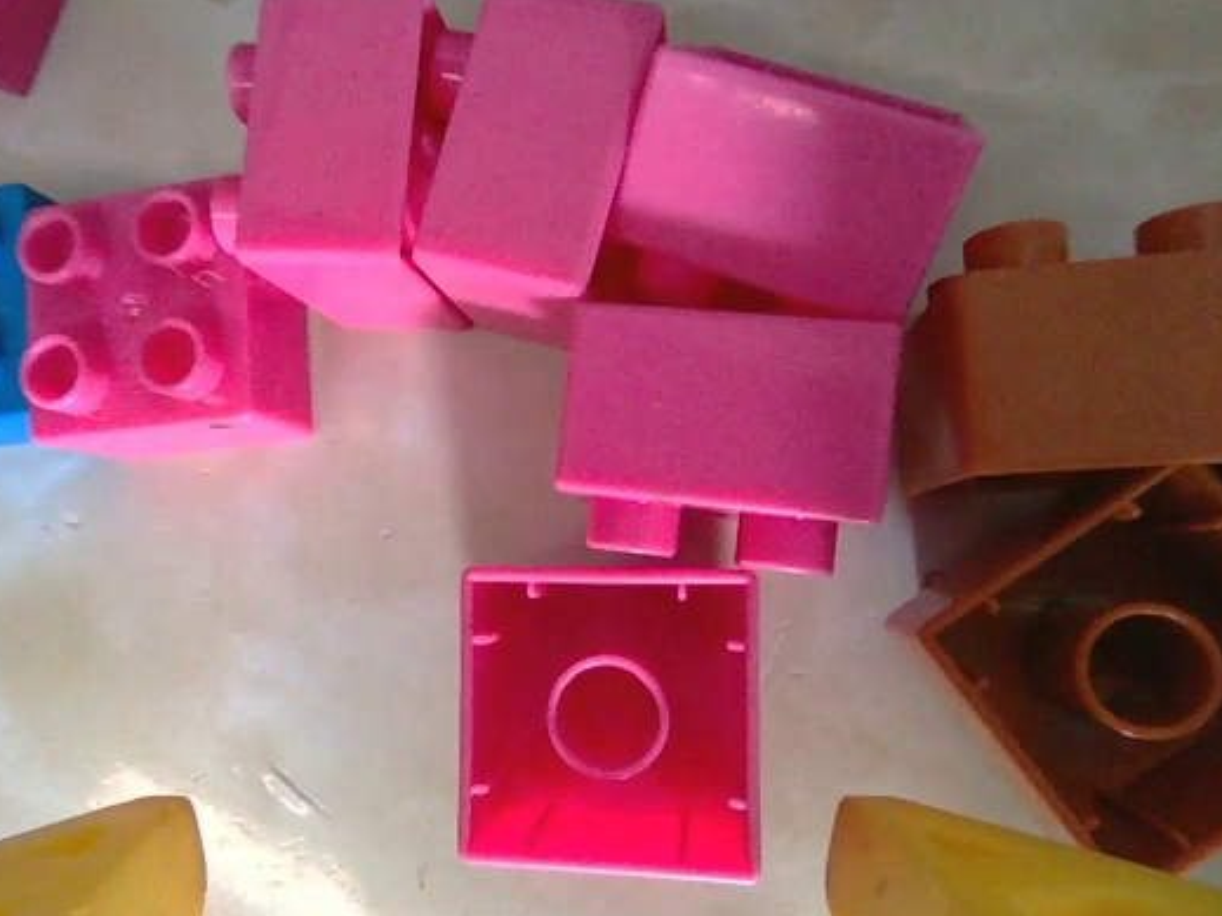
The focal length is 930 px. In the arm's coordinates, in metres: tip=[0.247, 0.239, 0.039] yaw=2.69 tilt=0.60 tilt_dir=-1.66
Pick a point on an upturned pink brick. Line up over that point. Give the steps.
Upturned pink brick: pixel (606, 724)
Spot straight below the gripper: (528, 832)
Error right in the picture: about 0.008 m
Error up in the picture: about 0.012 m
Picture right, in the arm's axes = (cos(yaw), sin(yaw)) = (cos(2.69), sin(2.69)) = (-0.900, 0.436)
Picture up, in the arm's axes = (-sin(yaw), cos(yaw)) = (-0.436, -0.900)
Move = error right * picture right + error up * picture up = 0.008 * (-0.900, 0.436) + 0.012 * (-0.436, -0.900) = (-0.012, -0.007) m
Target = tip + move = (0.247, 0.239) + (-0.012, -0.007) = (0.235, 0.232) m
Length of the move = sqrt((-0.012)^2 + (-0.007)^2) = 0.014 m
Lined up already (within 0.02 m)? 0.014 < 0.02, so yes
